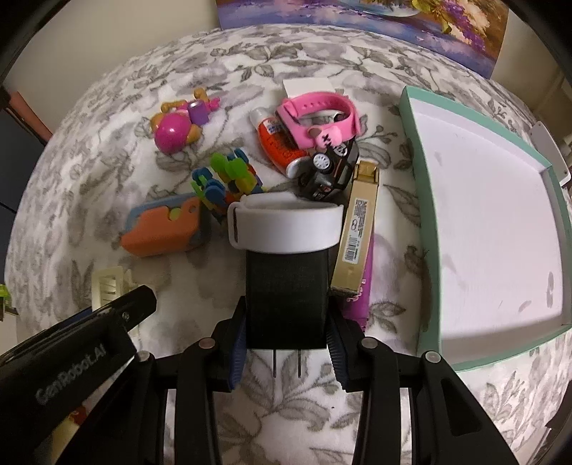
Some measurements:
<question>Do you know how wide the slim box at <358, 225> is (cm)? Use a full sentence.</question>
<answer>Side to side, the width of the slim box at <358, 225> is about 1.6 cm.</answer>
